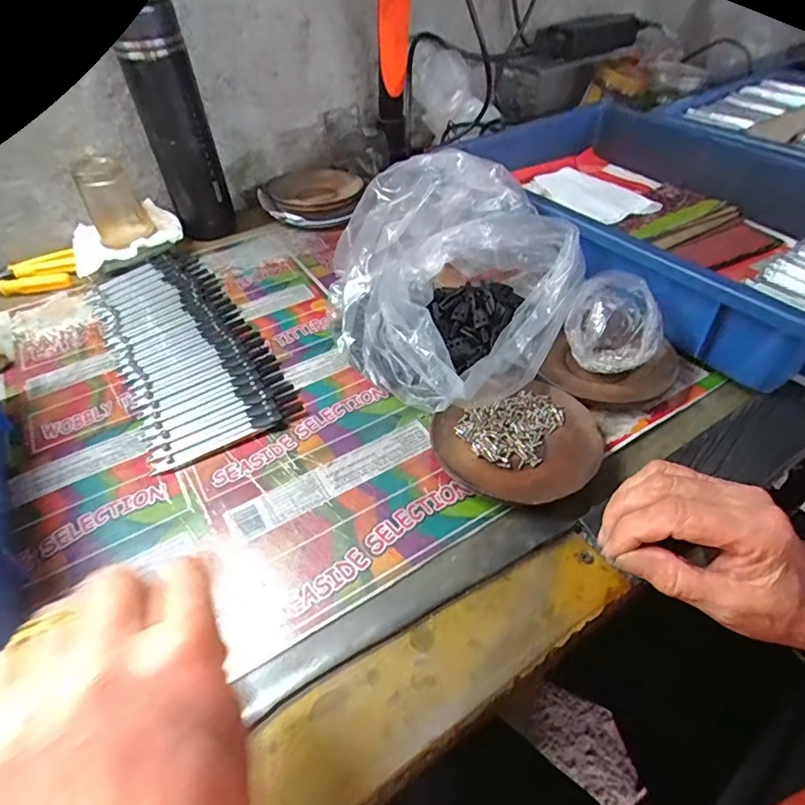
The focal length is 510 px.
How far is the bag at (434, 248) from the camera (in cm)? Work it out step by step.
Edges: (506, 169), (387, 392)
Real span ≈ 21.8 cm
Apparent span = √((506 − 387)² + (392 − 169)²) = 253 px
Distance from the camera = focal length × real span / apparent span = 510 × 21.8 / 253 = 43.9 cm
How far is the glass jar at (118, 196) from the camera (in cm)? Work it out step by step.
Edges: (85, 154), (129, 245)
Real span ≈ 11.1 cm
Apparent span = √((129 − 85)² + (245 − 154)²) = 101 px
Distance from the camera = focal length × real span / apparent span = 510 × 11.1 / 101 = 56.0 cm
